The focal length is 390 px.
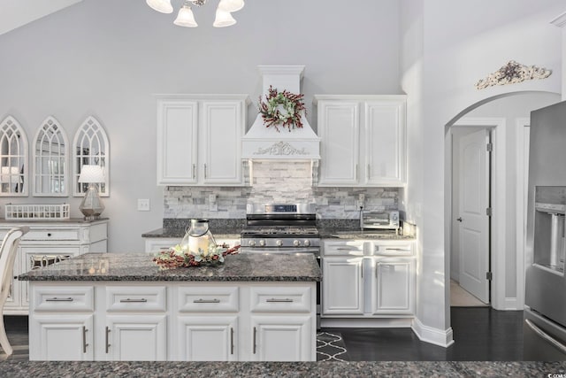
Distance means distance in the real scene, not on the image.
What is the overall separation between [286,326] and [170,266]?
2.51ft

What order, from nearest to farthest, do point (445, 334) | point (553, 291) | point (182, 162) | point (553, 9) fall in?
point (553, 291)
point (553, 9)
point (445, 334)
point (182, 162)

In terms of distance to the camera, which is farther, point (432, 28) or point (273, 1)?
point (273, 1)

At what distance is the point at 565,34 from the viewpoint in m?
2.60

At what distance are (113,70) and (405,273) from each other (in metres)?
4.01

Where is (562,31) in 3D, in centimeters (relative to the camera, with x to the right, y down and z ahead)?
(195, -110, 269)

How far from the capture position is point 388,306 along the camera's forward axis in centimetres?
390

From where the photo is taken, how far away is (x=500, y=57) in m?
3.15

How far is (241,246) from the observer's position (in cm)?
384

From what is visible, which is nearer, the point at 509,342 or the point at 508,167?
the point at 509,342

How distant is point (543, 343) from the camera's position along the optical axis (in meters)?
2.15

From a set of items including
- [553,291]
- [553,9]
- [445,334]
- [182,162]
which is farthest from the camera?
[182,162]

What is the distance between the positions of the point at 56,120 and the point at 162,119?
4.71 feet

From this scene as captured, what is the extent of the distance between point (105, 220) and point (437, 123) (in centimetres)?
374

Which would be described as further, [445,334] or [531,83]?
[445,334]

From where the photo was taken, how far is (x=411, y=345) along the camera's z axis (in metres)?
3.54

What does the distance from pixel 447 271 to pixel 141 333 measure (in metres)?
2.74

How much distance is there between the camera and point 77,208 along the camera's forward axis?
4598mm

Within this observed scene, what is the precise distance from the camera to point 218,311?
2180mm

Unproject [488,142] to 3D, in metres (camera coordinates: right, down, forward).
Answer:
(2.49, -0.56, 4.66)

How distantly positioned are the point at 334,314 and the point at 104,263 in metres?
2.35

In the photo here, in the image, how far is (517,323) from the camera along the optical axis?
13.4ft

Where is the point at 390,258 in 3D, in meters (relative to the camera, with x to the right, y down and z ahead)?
(1.09, 0.70, 3.90)
